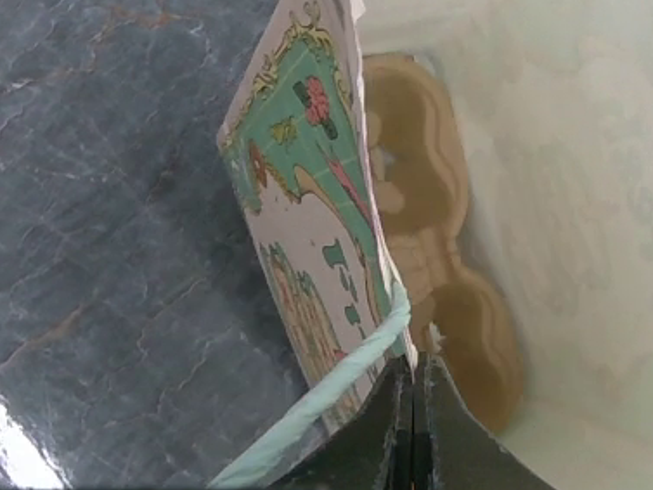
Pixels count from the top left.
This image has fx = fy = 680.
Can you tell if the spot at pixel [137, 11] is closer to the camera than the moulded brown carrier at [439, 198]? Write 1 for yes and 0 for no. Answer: 0
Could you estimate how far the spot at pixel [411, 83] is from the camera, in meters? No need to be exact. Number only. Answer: 0.29
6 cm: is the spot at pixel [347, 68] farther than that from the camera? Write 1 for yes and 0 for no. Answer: 1
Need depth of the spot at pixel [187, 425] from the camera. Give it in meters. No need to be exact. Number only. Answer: 0.39
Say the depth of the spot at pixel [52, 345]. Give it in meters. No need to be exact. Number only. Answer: 0.37
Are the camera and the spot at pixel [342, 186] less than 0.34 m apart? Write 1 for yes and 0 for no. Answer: 1
